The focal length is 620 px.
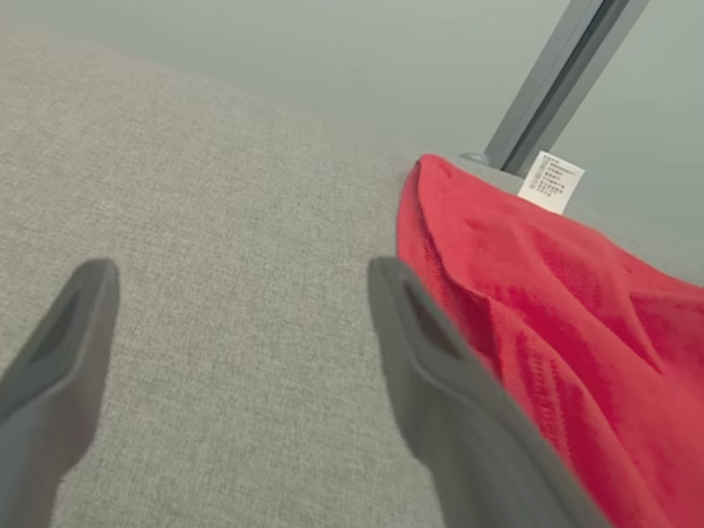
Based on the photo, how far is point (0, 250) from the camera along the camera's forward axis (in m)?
0.204

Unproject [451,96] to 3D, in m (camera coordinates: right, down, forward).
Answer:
(0.106, -0.185, 0.701)

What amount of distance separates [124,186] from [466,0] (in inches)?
19.40

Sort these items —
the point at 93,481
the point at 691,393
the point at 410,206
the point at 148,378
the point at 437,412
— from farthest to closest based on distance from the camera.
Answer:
the point at 410,206, the point at 691,393, the point at 148,378, the point at 93,481, the point at 437,412

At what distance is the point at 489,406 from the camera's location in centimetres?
7.7

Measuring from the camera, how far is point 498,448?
2.85 inches

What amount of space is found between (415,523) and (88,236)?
149mm

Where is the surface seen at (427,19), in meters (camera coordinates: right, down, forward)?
(0.075, -0.251, 0.648)

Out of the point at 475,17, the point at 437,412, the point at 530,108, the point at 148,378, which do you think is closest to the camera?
the point at 437,412

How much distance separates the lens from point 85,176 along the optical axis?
0.251 m

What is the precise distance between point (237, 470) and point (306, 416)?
30 millimetres

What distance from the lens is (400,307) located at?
93 mm

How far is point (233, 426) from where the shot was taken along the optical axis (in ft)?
0.617

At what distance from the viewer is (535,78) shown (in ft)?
2.279

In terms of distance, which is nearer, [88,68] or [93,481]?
[93,481]

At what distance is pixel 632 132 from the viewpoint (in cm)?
74.0

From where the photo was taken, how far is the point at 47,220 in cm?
22.3

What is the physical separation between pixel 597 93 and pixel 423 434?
0.708m

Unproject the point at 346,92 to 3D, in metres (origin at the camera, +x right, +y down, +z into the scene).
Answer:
(-0.008, -0.192, 0.699)

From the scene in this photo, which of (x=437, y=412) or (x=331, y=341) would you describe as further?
(x=331, y=341)

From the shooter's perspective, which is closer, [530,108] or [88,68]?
[88,68]

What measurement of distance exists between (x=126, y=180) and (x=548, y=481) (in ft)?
0.757

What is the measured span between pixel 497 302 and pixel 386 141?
17.6 centimetres
